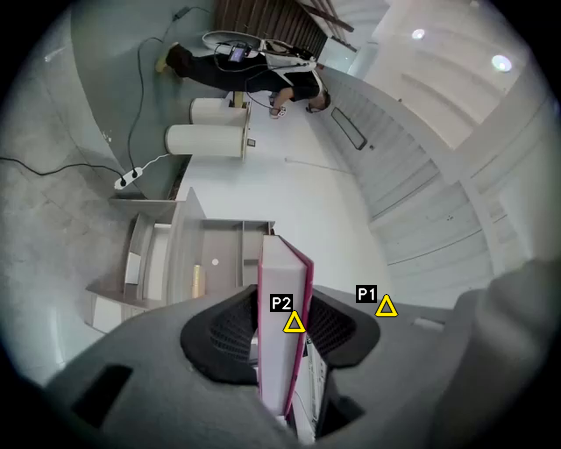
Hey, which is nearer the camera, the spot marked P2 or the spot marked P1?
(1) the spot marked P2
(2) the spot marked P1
(2) the spot marked P1
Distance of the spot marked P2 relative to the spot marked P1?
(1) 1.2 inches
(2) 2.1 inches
(2) 2.1 inches
